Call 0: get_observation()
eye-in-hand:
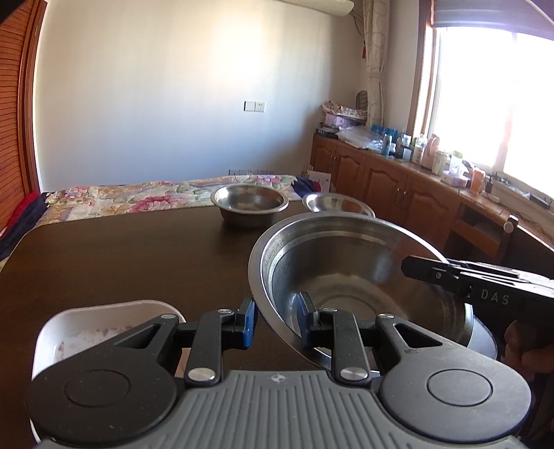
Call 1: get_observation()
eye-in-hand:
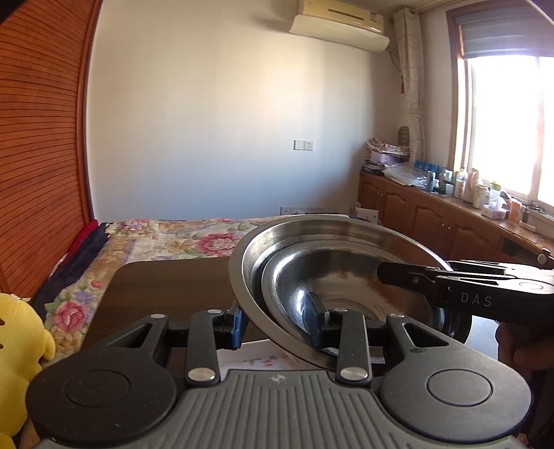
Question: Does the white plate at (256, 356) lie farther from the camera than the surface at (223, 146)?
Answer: No.

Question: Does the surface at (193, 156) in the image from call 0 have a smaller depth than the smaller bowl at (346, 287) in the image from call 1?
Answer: No.

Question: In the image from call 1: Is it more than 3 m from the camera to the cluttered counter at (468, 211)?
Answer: No.

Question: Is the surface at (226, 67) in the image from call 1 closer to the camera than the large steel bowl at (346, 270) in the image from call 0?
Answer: No.

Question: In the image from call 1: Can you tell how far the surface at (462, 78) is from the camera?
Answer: 1.35 m.

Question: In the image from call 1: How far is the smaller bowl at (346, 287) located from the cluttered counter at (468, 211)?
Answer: 1.46 m.

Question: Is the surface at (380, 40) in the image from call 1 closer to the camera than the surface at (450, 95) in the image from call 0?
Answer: No.

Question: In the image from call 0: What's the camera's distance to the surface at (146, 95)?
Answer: 1.58 m.

